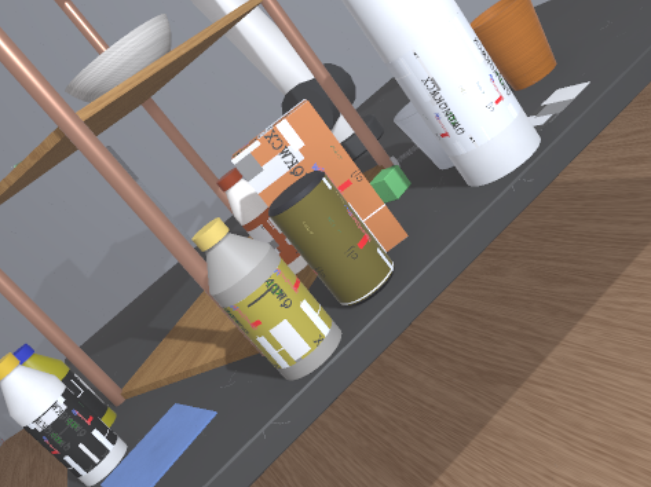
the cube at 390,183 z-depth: 80.9cm
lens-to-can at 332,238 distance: 60.0cm
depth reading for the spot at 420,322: 210.1cm
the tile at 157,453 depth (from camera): 64.7cm
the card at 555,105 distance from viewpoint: 72.5cm
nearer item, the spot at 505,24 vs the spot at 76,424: the spot at 76,424
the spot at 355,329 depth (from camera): 59.1cm
